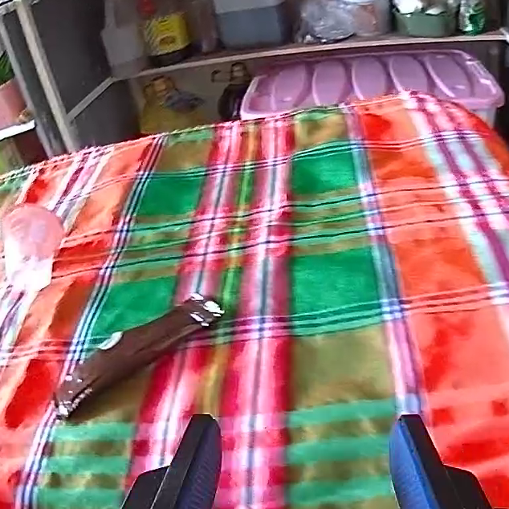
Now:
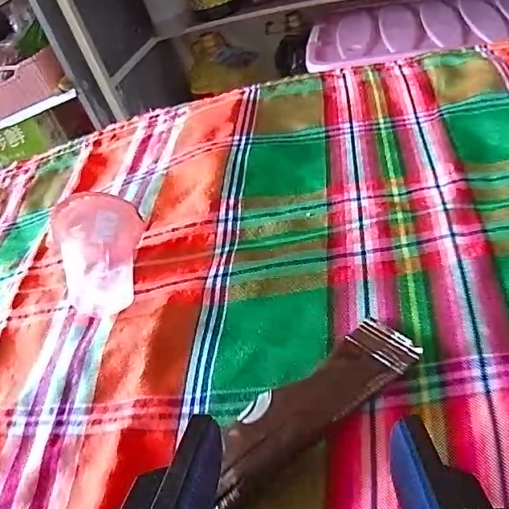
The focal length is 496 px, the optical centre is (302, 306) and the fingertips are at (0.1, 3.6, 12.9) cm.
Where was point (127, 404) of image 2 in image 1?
[36, 345]
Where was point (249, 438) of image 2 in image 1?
[103, 358]
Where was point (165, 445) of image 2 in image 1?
[56, 370]
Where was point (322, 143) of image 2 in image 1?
[201, 178]
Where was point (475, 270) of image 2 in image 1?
[275, 265]
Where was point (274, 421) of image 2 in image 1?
[120, 349]
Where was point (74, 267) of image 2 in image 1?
[12, 260]
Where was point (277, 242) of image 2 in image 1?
[151, 247]
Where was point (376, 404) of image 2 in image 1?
[188, 344]
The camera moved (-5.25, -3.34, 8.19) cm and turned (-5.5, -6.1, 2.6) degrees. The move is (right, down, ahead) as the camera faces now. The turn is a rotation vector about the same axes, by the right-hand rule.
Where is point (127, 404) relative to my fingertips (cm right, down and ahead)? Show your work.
Same point in image 1: (36, 345)
Lens distortion: large, but it has little effect on this depth
Without the rotation = (36, 345) rotated by (5.5, 6.1, -2.6) degrees = (102, 307)
Parallax in y = 307 − 404 = -97 px
Pixels from centre = 307 − 306 = 1 px
Depth = (focal length × move down − pixels from centre × move ahead) ÷ parallax = (496 × (-3.34) − 1 × 8.19) ÷ (-97) = (-1656.64 − 8.19) ÷ (-97) = -1664.83 ÷ (-97) = 17.2 cm
Right of the camera ≈ -6.5 cm
Down from the camera ≈ 3.6 cm
Offset = (right, down, depth) − fingertips = (-6.5, 3.6, 17.2) − (0.1, 3.6, 12.9) = (-6.6, 0.0, 4.3) cm
Between the fingers? no
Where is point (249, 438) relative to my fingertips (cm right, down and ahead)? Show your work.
Same point in image 1: (103, 358)
Lens distortion: large, but it has little effect on this depth
Without the rotation = (103, 358) rotated by (5.5, 6.1, -2.6) degrees = (164, 317)
Parallax in y = 317 − 438 = -121 px
Pixels from centre = 317 − 306 = 11 px
Depth = (focal length × move down − pixels from centre × move ahead) ÷ parallax = (496 × (-3.34) − 11 × 8.19) ÷ (-121) = (-1656.64 − 90.09) ÷ (-121) = -1746.73 ÷ (-121) = 14.4 cm
Right of the camera = (x − centre x) × depth ÷ focal length = (249 − 302) × 14.4 ÷ 496 = -1.5 cm
Down from the camera = (y − centre y) × depth ÷ focal length = (438 − 306) × 14.4 ÷ 496 = 3.8 cm
Offset = (right, down, depth) − fingertips = (-1.5, 3.8, 14.4) − (0.1, 3.6, 12.9) = (-1.6, 0.2, 1.5) cm
Between the fingers? maybe
